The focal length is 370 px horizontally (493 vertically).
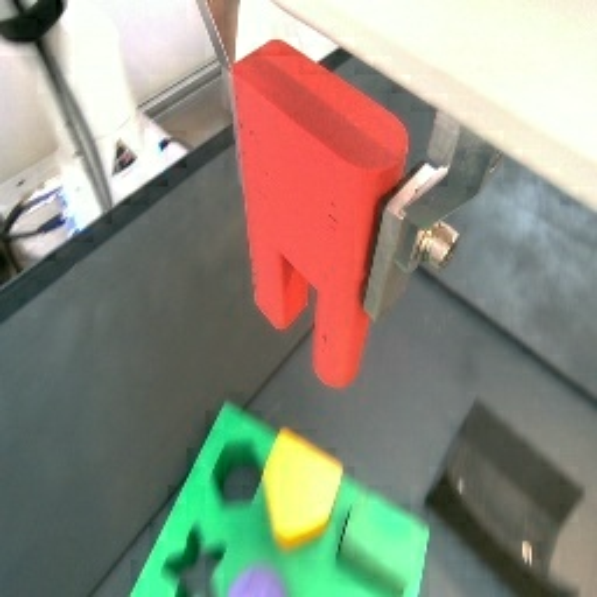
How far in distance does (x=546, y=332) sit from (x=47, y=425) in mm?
585

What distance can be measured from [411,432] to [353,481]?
87 millimetres

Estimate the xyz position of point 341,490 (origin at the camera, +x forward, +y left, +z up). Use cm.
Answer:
(36.1, -5.0, -14.1)

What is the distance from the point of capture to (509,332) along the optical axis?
0.499m

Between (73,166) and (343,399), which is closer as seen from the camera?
(343,399)

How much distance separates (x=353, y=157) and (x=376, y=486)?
0.365 m

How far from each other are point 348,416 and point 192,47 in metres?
0.808

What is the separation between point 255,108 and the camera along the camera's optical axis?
0.428 ft

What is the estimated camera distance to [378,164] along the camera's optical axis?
109 millimetres

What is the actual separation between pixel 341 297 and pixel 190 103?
86.4cm

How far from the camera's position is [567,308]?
46.8 centimetres

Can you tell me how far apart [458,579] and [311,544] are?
16.1 centimetres

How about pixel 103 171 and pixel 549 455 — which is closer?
pixel 549 455

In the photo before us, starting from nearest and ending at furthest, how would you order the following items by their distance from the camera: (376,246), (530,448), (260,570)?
(376,246)
(260,570)
(530,448)

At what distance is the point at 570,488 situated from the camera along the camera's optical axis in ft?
1.243

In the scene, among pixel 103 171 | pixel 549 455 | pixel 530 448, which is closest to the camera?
pixel 530 448

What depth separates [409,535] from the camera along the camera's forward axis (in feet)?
1.124

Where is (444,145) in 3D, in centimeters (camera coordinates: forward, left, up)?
(9.7, -4.1, 3.1)

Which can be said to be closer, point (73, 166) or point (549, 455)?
point (549, 455)

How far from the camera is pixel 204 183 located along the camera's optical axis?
16.59 inches

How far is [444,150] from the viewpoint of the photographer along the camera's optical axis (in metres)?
0.097

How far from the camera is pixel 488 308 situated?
0.511m

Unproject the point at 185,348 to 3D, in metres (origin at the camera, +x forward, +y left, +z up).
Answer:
(0.410, 0.119, -0.040)
